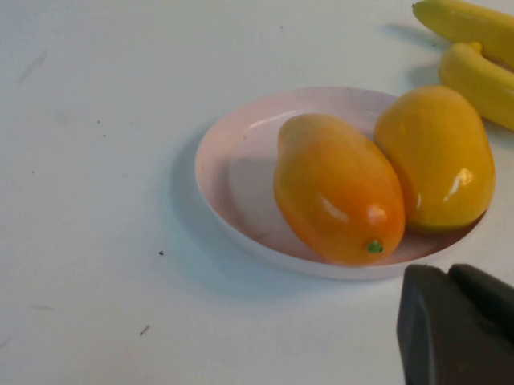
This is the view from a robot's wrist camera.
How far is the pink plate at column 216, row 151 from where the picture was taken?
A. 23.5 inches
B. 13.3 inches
B
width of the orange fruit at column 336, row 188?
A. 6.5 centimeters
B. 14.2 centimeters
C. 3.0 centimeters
A
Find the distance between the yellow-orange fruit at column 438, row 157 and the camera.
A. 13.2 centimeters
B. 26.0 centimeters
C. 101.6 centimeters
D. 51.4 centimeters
B
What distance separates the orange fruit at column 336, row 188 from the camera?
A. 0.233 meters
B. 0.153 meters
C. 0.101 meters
A
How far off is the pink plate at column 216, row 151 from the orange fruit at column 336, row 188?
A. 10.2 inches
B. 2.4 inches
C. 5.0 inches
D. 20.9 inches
C
